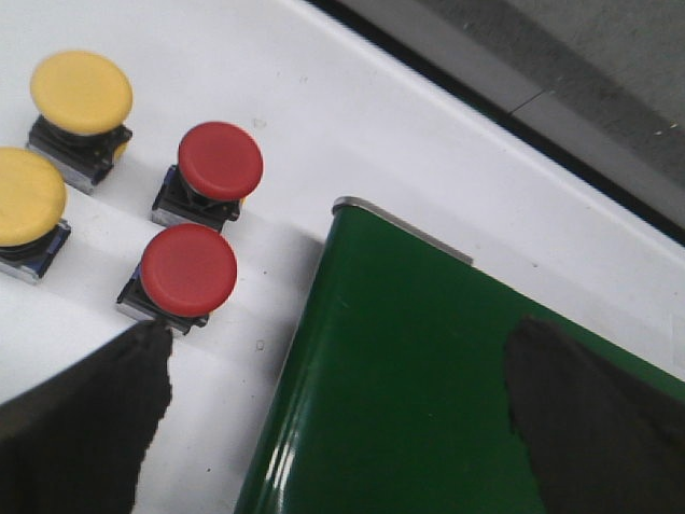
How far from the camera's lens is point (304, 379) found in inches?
9.07

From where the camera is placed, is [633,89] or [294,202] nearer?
[294,202]

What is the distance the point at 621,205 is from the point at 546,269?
0.439 ft

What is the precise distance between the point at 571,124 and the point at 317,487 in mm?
340

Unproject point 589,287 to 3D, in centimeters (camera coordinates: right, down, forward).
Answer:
(20.0, 2.4, 43.2)

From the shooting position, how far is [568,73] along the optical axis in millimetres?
369

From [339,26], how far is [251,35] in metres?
0.073

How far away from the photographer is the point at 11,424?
67 mm

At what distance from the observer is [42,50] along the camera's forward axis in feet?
0.931

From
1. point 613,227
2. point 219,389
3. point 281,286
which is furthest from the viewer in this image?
point 613,227

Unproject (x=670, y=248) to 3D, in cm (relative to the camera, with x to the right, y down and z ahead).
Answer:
(30.7, -0.8, 49.9)

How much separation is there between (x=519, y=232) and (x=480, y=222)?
38 mm

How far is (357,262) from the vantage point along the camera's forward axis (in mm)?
258

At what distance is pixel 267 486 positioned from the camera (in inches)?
8.33

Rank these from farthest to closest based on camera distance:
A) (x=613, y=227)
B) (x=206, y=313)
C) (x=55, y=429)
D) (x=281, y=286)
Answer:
(x=613, y=227) → (x=281, y=286) → (x=206, y=313) → (x=55, y=429)

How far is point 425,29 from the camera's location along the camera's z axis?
37.9 cm

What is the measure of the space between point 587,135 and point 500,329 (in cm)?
22.3

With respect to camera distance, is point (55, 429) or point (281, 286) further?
point (281, 286)

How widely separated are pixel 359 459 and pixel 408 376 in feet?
0.146

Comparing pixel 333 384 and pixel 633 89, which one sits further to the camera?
pixel 633 89

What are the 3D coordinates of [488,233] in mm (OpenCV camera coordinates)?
(110, -18, 397)

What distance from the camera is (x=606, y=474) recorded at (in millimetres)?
78

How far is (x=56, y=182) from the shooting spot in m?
0.203
